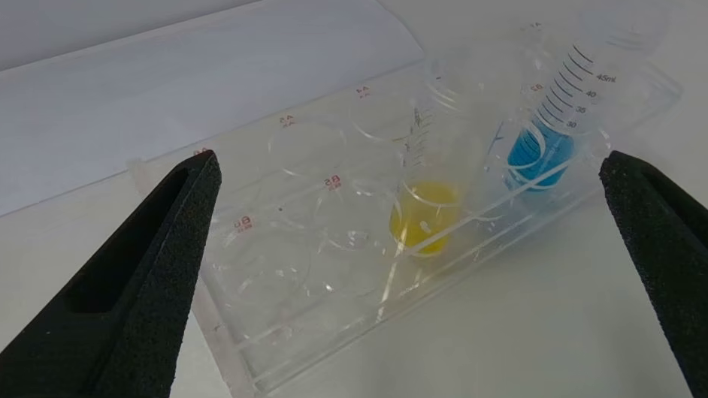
**the depth at the blue-bottomed tube at (537, 154)?**
22.1 cm

**What's the depth to the white sheet at (119, 103)?**
29.1 cm

**How far back from the lens is the spot at pixel (55, 378)?**
6.5 cm

**How far is the spot at pixel (537, 248) from where the picture was taken?**
25.7 cm

**The spot at pixel (174, 146) is how far from the camera?**
27.6 cm

